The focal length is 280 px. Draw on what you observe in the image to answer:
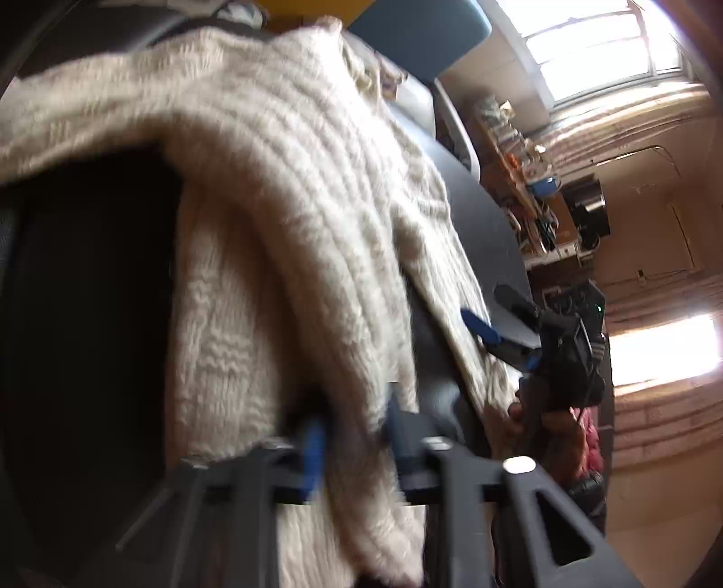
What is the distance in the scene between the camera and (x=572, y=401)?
0.19 m

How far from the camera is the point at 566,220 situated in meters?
1.60

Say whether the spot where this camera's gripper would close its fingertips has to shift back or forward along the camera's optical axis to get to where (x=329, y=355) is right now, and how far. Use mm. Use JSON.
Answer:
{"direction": "back", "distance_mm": 35}

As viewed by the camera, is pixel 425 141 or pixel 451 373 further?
pixel 425 141

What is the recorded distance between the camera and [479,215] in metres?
0.45

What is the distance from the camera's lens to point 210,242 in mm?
84

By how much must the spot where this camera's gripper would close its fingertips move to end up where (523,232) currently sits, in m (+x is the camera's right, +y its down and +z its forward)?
(1.105, -0.585, 1.405)

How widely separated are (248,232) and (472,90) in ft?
4.83

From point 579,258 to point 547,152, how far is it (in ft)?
4.64

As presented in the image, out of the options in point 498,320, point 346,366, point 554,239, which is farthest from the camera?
point 554,239

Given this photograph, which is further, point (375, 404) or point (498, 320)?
point (498, 320)

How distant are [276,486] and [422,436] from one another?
4.8 centimetres

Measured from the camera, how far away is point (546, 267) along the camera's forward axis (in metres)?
2.25

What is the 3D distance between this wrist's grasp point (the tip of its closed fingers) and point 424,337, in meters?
0.10

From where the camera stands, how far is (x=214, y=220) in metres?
0.09

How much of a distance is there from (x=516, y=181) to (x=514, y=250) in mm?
665

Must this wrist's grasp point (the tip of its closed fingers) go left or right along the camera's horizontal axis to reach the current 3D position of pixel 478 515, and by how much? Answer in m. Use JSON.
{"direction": "right", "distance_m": 0.029}

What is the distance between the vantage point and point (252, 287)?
91mm

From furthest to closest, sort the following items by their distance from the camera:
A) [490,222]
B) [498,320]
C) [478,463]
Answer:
[490,222] → [498,320] → [478,463]

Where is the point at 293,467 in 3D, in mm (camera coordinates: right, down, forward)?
(-18, 44, 71)

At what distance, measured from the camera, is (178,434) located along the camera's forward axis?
7.2 centimetres

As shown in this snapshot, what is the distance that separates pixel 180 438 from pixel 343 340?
0.218ft

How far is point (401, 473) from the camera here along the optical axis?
0.07 metres

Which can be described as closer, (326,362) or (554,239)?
(326,362)

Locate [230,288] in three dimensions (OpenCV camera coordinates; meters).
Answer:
(-0.042, -0.009, 0.086)

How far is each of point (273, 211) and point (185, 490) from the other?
8.9 cm

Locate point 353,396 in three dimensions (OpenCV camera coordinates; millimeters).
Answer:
(-1, 29, 98)
